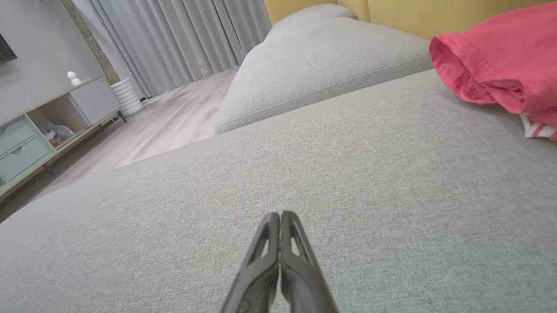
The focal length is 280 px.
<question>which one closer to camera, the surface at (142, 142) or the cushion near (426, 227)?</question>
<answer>cushion near (426, 227)</answer>
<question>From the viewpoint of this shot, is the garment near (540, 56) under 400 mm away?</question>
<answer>Yes</answer>
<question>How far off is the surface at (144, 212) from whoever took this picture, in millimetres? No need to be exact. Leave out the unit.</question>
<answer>288</answer>
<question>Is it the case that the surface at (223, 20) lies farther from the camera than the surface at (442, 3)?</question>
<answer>Yes</answer>
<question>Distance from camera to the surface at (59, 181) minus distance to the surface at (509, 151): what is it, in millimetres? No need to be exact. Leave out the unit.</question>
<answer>1787</answer>
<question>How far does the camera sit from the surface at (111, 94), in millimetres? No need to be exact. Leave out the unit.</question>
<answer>2848</answer>
